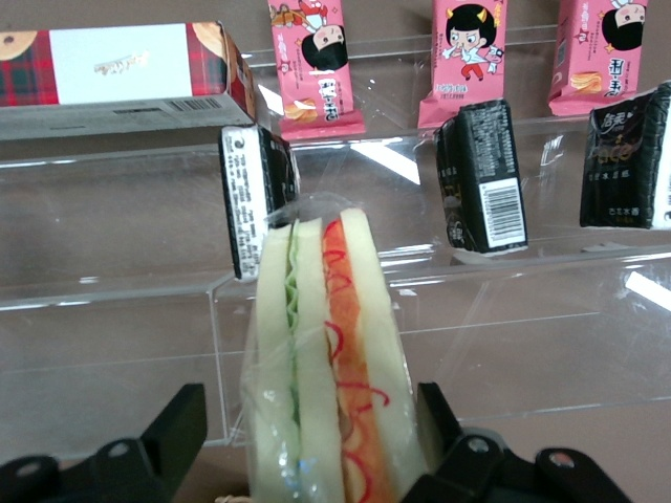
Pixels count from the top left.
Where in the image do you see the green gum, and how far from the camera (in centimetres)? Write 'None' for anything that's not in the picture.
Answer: None
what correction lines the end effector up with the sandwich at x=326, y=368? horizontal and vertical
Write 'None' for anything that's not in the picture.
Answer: Slide 0.5 cm to the right and 1.6 cm up.
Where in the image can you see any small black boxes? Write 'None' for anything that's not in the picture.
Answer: x=482, y=174
